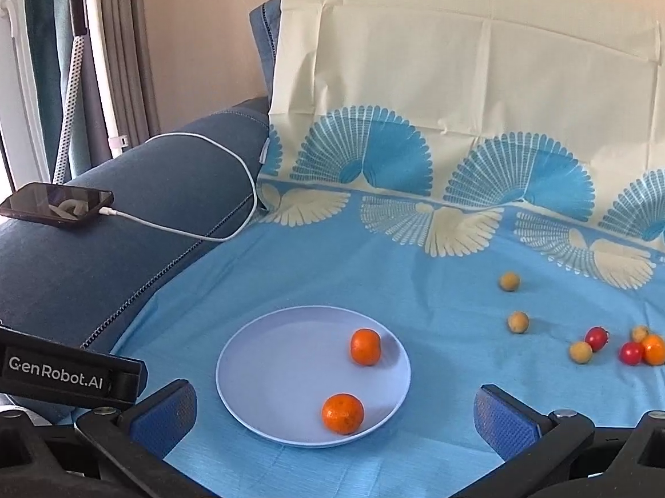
[INFO] the pale blue plate at pixel <283, 360> width estimate: 19.8 cm.
[INFO] point-to-point distance the black phone at pixel <58, 204>–the garment steamer at pixel <78, 17>: 54.4 cm.
[INFO] the garment steamer at pixel <78, 17> camera distance: 64.3 cm.
